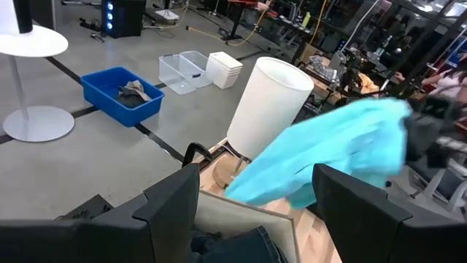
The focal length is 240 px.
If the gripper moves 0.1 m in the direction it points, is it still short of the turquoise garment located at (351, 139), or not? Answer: Yes
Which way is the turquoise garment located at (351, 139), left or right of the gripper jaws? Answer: Right, no doubt.
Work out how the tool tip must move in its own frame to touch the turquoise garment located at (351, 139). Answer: The gripper should go 0.166 m to the right, 0.076 m down and 0.241 m forward.
